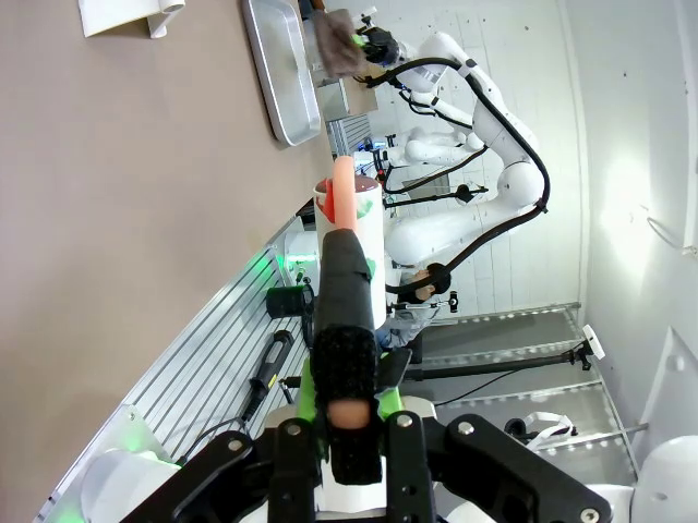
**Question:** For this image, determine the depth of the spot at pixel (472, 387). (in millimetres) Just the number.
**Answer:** 3618

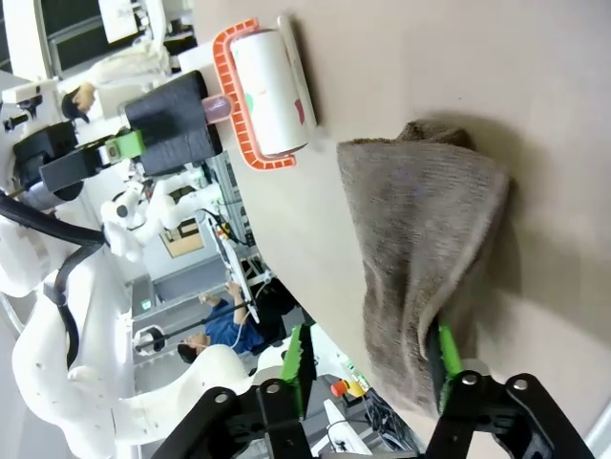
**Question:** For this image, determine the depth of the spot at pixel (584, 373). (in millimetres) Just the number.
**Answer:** 122

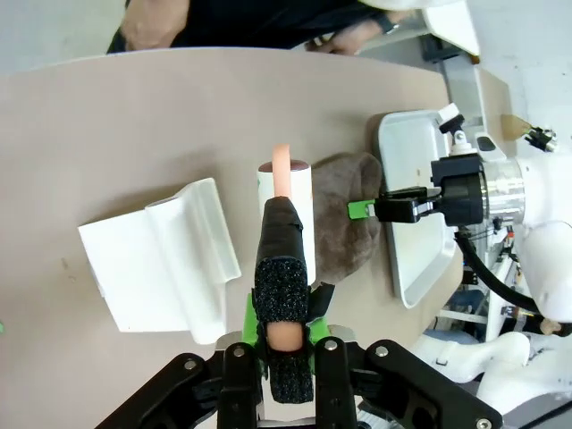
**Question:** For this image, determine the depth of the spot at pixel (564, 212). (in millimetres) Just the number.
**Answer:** 272

